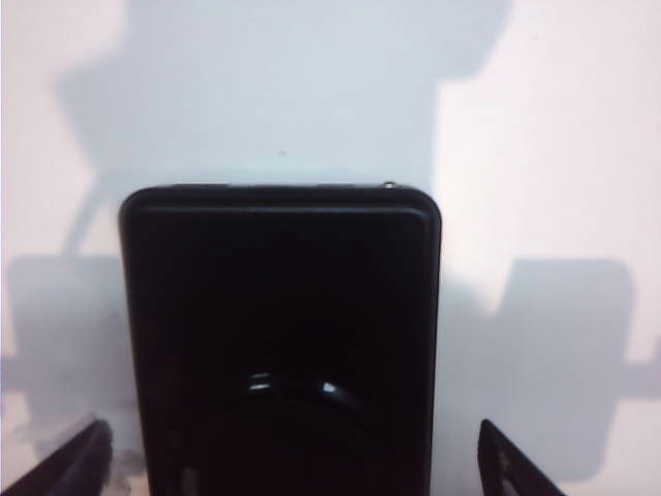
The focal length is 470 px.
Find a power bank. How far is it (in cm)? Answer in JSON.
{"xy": [279, 319], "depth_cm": 10.5}
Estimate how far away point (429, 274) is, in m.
0.10
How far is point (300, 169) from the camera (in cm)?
11.4
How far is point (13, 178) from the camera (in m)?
0.11
